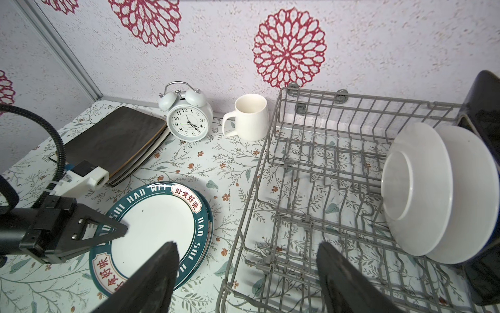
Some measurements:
Prompt: L/R offset to the mug from the tips (mm)?
Response: Right by 3mm

Prompt: How far must you still advance to be level with the dish rack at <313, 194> (mm)?
Response: Approx. 234mm

Prompt: How far apart are the fingertips and the white plate at <417, 180> (mm)?
Response: Approx. 266mm

Prompt: How far do the fingertips need to slide left or right to match up with the dish rack (mm)?
Response: Right by 136mm

